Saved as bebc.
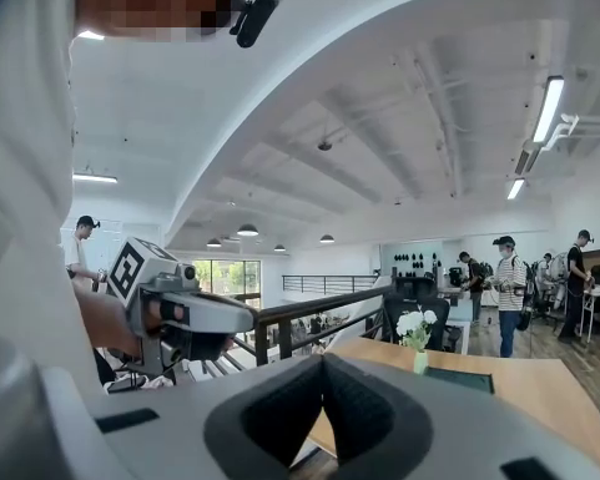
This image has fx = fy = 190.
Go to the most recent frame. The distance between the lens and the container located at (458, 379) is 0.39 meters.
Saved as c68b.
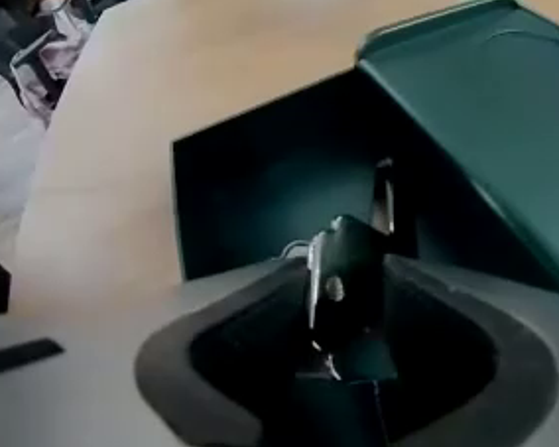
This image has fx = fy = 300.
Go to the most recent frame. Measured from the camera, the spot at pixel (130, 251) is 0.21 meters away.
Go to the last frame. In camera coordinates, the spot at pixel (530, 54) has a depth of 0.11 meters.
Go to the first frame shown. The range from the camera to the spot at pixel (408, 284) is 1.13 meters.
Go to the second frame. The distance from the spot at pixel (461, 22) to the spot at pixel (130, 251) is 0.27 meters.
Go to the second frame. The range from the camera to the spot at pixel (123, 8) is 0.46 meters.
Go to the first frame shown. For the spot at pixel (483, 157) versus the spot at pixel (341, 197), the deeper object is the spot at pixel (341, 197).
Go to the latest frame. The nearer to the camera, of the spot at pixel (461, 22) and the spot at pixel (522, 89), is the spot at pixel (522, 89).
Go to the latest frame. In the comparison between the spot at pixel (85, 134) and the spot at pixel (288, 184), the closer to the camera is the spot at pixel (288, 184).
